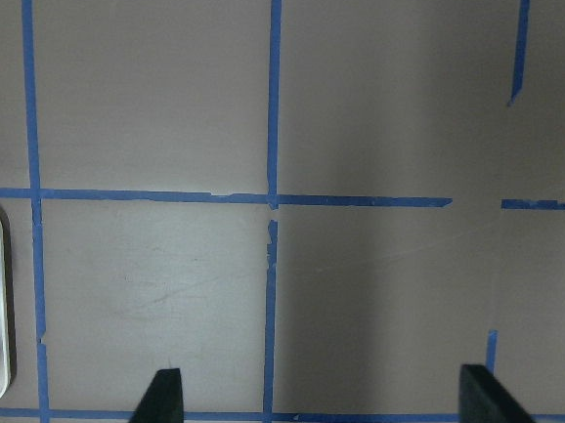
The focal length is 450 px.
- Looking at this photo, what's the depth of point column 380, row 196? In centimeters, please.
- 47 centimeters
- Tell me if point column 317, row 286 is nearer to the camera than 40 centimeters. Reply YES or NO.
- NO
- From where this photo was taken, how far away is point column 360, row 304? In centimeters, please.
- 48 centimeters
